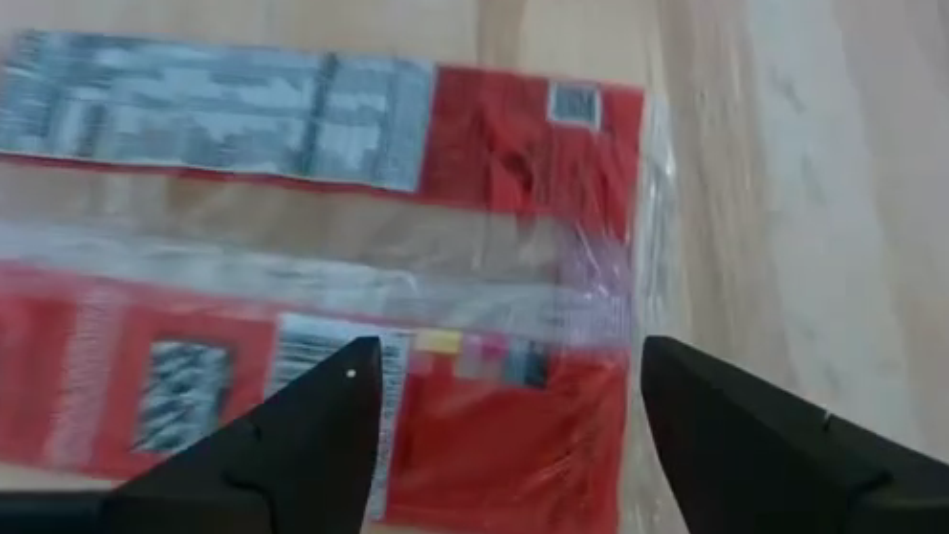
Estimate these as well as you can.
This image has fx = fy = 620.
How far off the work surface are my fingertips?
3 cm.
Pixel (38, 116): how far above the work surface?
0 cm.
